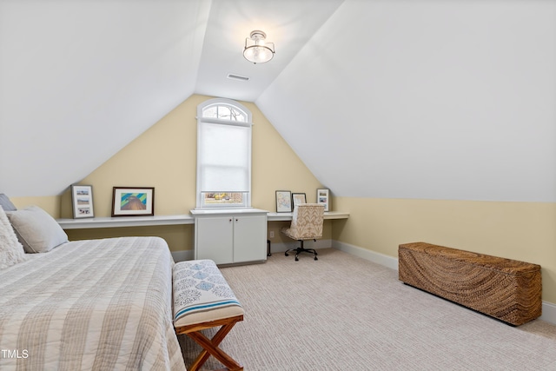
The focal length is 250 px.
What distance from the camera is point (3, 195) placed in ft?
6.84

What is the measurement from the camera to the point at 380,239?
158 inches

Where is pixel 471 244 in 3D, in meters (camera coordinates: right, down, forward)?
(2.22, 0.68, 2.86)

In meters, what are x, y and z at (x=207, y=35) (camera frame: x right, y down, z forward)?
(-0.74, -1.58, 2.62)

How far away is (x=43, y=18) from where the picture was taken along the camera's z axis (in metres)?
1.26

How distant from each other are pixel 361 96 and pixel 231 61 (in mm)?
1665

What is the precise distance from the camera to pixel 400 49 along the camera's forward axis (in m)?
2.16

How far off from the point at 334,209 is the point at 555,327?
333 centimetres

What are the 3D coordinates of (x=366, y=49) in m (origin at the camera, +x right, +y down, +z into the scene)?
(0.83, -1.29, 2.35)

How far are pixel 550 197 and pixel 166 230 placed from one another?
15.0 feet

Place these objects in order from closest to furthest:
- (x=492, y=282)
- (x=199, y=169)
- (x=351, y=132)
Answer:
(x=492, y=282) < (x=351, y=132) < (x=199, y=169)

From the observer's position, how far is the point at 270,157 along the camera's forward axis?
15.4ft

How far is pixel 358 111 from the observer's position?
2988mm

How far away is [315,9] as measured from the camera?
226 centimetres

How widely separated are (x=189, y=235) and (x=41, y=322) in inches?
123

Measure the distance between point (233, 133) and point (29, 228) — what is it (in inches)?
118

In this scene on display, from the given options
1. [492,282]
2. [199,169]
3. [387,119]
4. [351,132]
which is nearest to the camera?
[492,282]

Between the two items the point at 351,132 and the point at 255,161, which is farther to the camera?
the point at 255,161

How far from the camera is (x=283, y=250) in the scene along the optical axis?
15.5 feet

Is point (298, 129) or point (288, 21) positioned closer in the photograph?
point (288, 21)

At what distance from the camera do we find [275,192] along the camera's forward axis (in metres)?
4.69

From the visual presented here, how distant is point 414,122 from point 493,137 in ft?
2.19

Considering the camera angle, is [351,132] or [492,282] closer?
[492,282]
